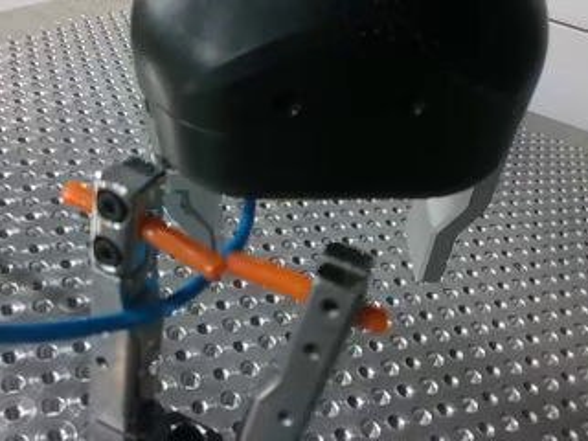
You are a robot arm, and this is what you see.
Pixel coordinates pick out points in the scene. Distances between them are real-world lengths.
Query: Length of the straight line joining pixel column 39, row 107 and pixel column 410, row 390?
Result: 12.8 inches
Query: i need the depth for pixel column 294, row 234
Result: 14.0 inches
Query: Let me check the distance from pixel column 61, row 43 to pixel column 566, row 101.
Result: 35.6 inches
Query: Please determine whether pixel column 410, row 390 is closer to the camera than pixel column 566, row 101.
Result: yes
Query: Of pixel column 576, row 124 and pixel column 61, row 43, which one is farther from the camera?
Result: pixel column 576, row 124
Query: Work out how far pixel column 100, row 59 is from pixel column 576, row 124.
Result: 35.6 inches
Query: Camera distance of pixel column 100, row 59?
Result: 19.8 inches
